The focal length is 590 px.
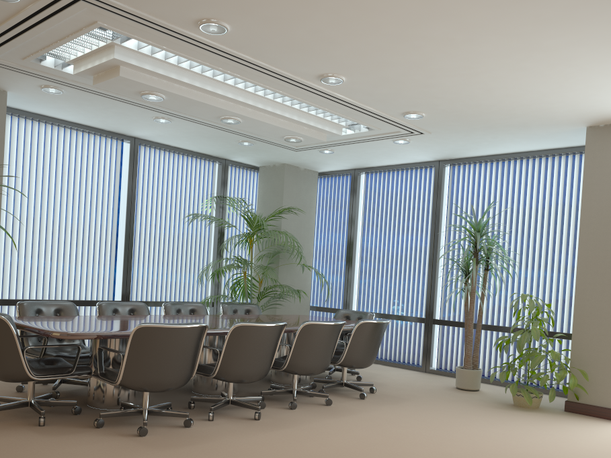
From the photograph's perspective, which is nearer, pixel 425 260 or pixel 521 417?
pixel 521 417

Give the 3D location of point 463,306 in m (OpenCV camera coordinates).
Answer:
(2.19, 1.08, 8.19)

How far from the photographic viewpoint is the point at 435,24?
4213 mm

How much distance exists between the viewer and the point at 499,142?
24.1 feet

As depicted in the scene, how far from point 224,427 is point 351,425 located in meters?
1.12

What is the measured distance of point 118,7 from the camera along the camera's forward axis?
420cm

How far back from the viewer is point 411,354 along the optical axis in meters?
8.67

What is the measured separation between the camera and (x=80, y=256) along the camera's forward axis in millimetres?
7757

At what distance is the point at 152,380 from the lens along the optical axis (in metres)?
4.36

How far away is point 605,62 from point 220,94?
327cm

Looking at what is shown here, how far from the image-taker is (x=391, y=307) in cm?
900

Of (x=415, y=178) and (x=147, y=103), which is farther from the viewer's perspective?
(x=415, y=178)

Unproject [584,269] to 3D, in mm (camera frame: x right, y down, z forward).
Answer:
(2945, 434, 6297)

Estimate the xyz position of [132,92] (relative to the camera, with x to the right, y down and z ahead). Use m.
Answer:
(-1.58, -1.24, 5.55)

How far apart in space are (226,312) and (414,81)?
3783mm

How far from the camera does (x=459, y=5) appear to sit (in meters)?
3.93

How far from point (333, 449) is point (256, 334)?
3.86ft

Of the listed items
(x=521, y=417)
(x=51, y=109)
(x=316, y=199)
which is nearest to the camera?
(x=521, y=417)

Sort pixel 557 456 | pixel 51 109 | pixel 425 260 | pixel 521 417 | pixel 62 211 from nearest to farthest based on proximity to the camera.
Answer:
pixel 557 456
pixel 521 417
pixel 51 109
pixel 62 211
pixel 425 260

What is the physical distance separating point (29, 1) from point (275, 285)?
16.3ft

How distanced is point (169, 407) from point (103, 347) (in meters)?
0.83

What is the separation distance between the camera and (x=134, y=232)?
8408mm

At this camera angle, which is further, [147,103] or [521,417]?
[147,103]
